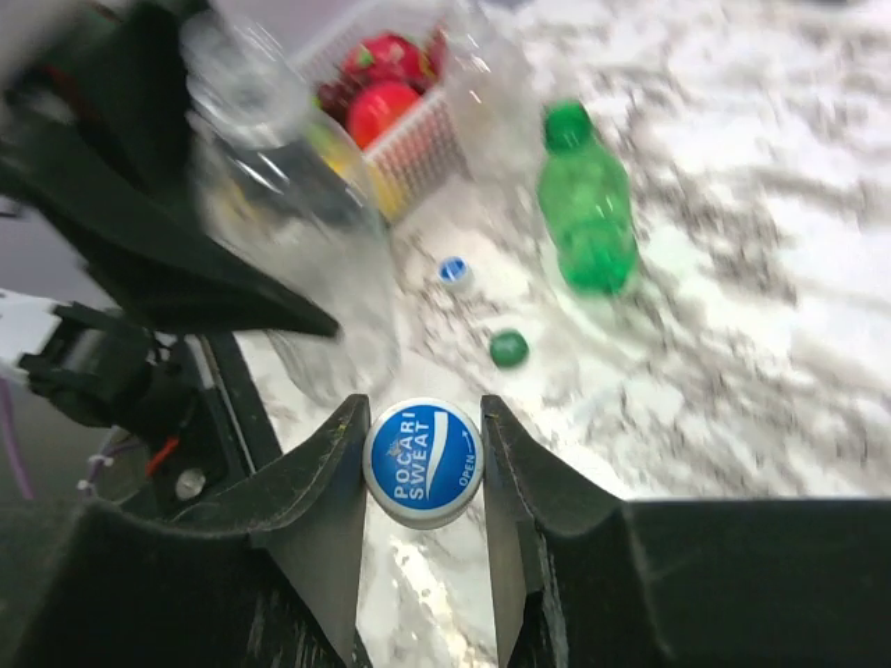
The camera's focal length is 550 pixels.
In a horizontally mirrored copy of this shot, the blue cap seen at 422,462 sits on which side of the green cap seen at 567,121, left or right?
right
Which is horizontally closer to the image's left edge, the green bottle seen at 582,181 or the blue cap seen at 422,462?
the blue cap
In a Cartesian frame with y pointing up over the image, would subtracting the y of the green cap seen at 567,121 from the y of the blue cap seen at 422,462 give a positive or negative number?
negative
